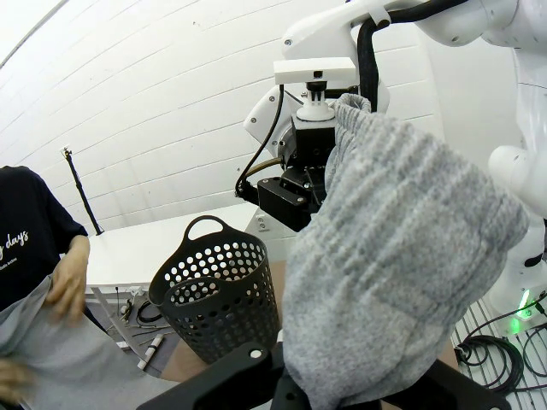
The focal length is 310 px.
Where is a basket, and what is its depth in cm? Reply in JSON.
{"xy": [217, 268], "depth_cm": 67.5}
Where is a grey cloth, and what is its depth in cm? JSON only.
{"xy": [411, 235], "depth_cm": 6.7}
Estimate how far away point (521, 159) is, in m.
0.467
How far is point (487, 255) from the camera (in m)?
0.063
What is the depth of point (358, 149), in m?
0.078
